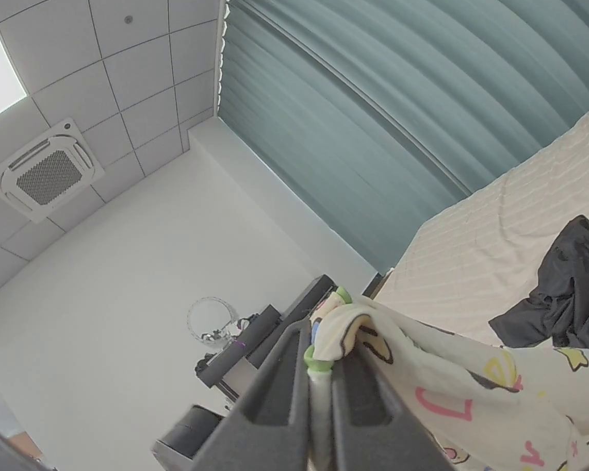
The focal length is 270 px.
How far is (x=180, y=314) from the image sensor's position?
283.4 cm

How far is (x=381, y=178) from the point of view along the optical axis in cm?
207.5

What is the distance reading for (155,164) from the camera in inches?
123.77

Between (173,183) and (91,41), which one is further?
(173,183)

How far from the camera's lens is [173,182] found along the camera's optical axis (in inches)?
127.75

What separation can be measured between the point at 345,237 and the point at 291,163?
1.06m

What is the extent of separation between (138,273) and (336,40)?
3.03 meters

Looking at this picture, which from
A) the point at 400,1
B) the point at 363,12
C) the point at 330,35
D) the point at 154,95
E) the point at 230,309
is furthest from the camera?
the point at 230,309

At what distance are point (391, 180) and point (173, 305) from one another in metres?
2.58

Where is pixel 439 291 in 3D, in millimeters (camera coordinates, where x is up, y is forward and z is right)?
(-234, 951, 551)

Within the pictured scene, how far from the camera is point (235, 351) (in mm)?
2474

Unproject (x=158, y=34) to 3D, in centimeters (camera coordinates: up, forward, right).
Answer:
(159.1, 167.6, -117.0)

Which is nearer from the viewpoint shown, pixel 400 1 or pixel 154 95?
pixel 400 1

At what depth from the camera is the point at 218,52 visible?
2326 mm

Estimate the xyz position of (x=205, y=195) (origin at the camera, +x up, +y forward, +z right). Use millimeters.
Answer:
(487, 3286, -1140)

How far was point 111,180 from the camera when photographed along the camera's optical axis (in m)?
2.71

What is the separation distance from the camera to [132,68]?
177.5 centimetres

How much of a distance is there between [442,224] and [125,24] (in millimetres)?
2597

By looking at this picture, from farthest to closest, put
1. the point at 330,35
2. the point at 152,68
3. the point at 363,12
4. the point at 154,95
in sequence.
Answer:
the point at 154,95 > the point at 152,68 > the point at 330,35 > the point at 363,12

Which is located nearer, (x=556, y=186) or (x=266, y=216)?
(x=556, y=186)

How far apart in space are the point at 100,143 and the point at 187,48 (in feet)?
4.07

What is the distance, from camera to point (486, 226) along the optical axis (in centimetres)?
95.5

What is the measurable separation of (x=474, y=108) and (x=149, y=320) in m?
3.43
